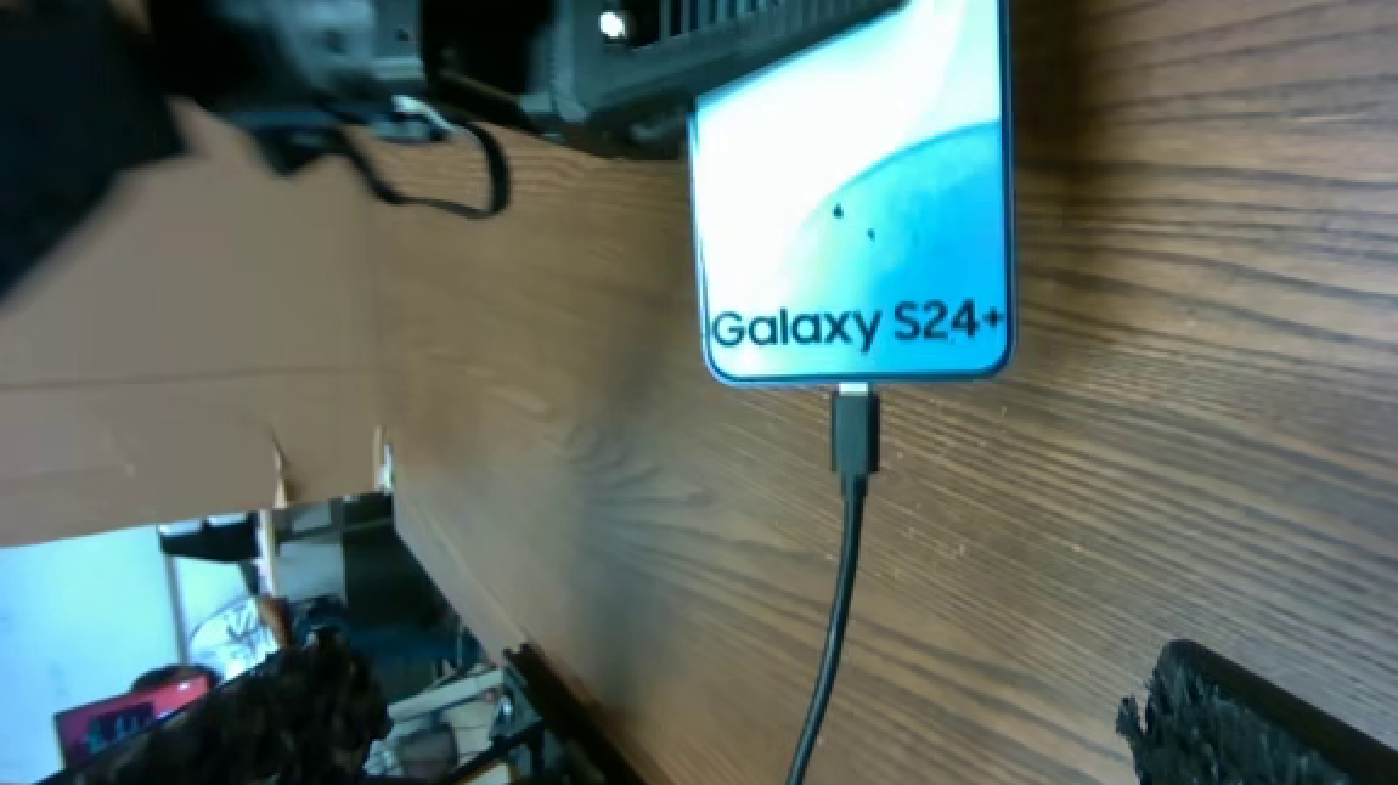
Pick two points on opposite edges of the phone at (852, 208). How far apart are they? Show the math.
Real span ≈ 7.8 cm
Endpoints: (846, 32), (858, 380)
Span in the image = √((858 − 846)² + (380 − 32)²) = 348 px
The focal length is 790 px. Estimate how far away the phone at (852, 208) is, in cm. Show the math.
Distance from the camera = focal length × real span / span in the image = 790 × 7.8 / 348 = 17.7 cm
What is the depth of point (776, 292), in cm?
18.7
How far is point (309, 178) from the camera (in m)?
0.799
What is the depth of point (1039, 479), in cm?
23.5
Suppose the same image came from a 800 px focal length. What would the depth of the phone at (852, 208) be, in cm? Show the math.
Distance from the camera = focal length × real span / span in the image = 800 × 7.8 / 348 = 17.9 cm
